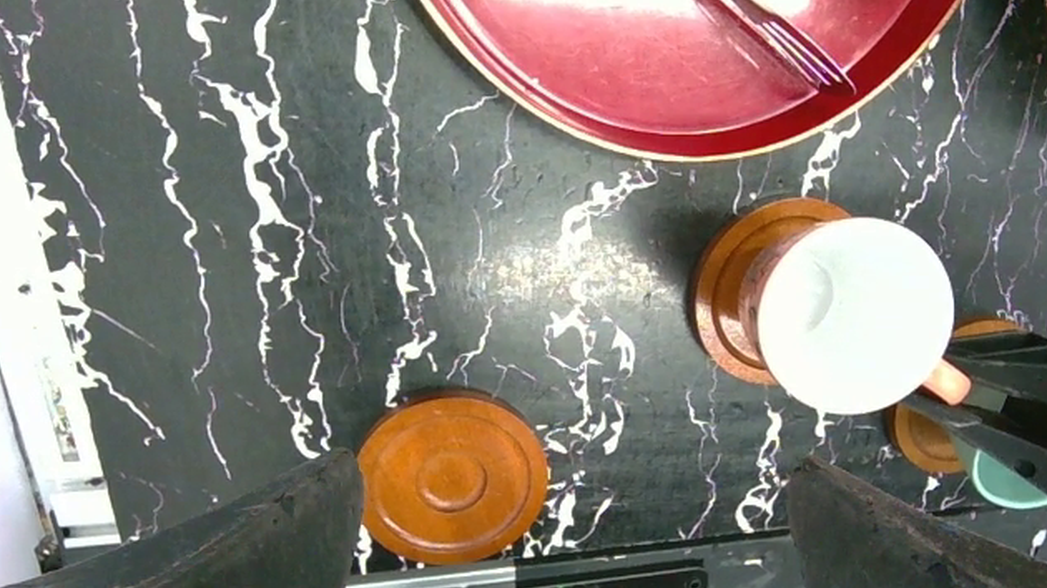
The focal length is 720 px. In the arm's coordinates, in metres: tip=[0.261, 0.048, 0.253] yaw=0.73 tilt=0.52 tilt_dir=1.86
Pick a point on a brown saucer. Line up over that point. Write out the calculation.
Brown saucer: at (452, 460)
Going straight down, the gripper lands at: (466, 227)
Offset right in the image ≈ -0.018 m
Offset up in the image ≈ -0.129 m
Image right, in the arm's axes = (cos(yaw), sin(yaw)) = (cos(0.73), sin(0.73)) = (0.745, 0.667)
Image up, in the arm's axes = (-sin(yaw), cos(yaw)) = (-0.667, 0.745)
Move = offset right * image right + offset up * image up = -0.018 * (0.745, 0.667) + (-0.129) * (-0.667, 0.745) = (0.073, -0.108) m
Goal = tip + move = (0.261, 0.048) + (0.073, -0.108) = (0.334, -0.060) m
Distance to move = sqrt(0.073^2 + (-0.108)^2) = 0.130 m
Lined up already (within 0.02 m)? 0.130 >= 0.02, so no
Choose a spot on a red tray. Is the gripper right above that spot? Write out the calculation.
Red tray: at (604, 49)
Going straight down, the gripper lands at: (466, 227)
Offset right in the image ≈ 0.068 m
Offset up in the image ≈ 0.082 m
Image right, in the arm's axes = (cos(yaw), sin(yaw)) = (cos(0.73), sin(0.73)) = (0.745, 0.667)
Image up, in the arm's axes = (-sin(yaw), cos(yaw)) = (-0.667, 0.745)
Move = offset right * image right + offset up * image up = 0.068 * (0.745, 0.667) + 0.082 * (-0.667, 0.745) = (-0.004, 0.106) m
Goal = tip + move = (0.261, 0.048) + (-0.004, 0.106) = (0.257, 0.154) m
Distance to move = sqrt((-0.004)^2 + 0.106^2) = 0.106 m
Lined up (within 0.02 m)? 0.106 >= 0.02, so no
